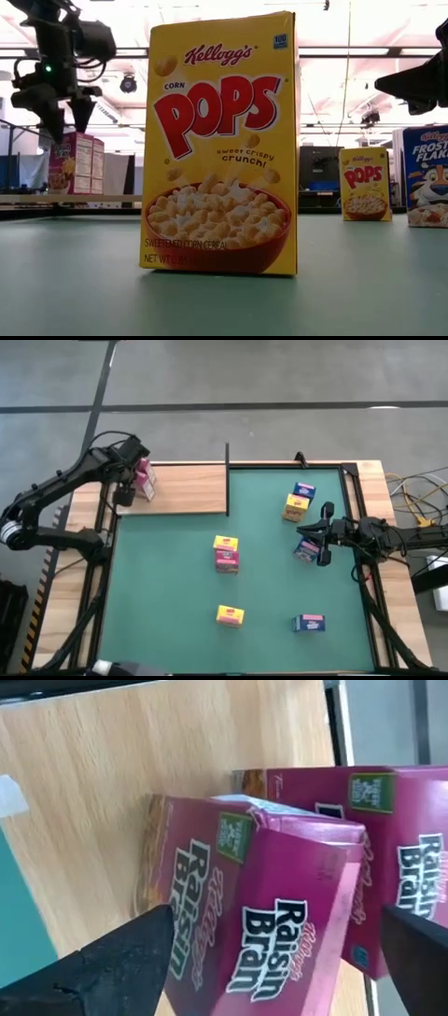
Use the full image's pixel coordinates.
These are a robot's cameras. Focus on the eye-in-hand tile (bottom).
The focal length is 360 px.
Sideways distance, fingertips to the Raisin Bran boxes at (302, 915)? Measure in mm.
=> 6 mm to the right
Give me the depth of the Raisin Bran boxes at (302, 915). Measure in mm.
=> Roughly 99 mm
